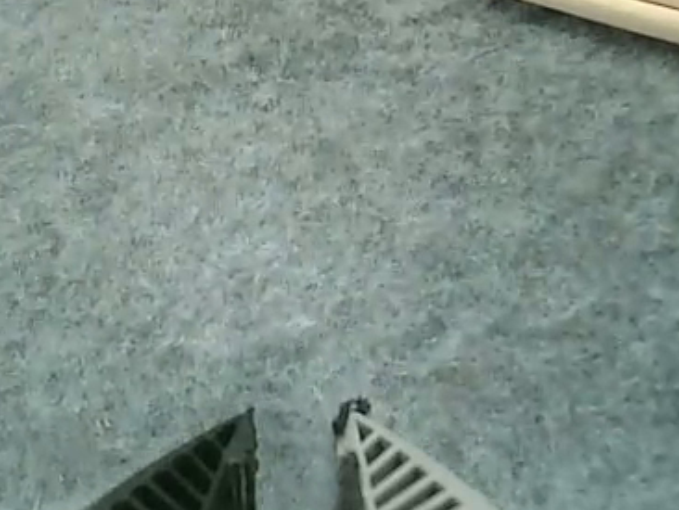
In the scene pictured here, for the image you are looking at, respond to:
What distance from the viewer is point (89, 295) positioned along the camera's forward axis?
0.603 ft

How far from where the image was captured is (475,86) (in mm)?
178

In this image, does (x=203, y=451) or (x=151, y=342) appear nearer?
(x=203, y=451)

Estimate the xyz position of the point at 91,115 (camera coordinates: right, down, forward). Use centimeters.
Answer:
(-6.0, -3.4, 20.2)

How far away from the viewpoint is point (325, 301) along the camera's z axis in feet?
0.56

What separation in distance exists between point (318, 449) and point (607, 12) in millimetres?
103

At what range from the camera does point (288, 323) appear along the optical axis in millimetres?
169

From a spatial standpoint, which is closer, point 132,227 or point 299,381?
point 299,381

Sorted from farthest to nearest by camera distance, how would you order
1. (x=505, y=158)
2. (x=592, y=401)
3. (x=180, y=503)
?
(x=505, y=158), (x=592, y=401), (x=180, y=503)

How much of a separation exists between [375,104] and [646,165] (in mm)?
55

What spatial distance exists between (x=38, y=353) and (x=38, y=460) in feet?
0.08

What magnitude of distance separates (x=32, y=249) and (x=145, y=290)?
33 mm

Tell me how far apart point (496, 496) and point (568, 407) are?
0.02 m

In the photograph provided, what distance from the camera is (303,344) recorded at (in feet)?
0.55

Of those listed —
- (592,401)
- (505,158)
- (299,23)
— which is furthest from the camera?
(299,23)

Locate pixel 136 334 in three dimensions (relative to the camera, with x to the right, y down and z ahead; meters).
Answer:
(-0.044, 0.017, 0.177)

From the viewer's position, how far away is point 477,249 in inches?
6.50

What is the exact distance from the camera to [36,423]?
0.578ft

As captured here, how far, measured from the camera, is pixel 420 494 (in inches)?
4.26

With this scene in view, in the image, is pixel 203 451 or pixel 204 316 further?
pixel 204 316

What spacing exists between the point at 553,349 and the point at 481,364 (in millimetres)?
13

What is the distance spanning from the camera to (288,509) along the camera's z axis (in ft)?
0.51

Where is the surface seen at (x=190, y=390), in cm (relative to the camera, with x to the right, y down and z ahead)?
(-3.1, 2.8, 17.0)
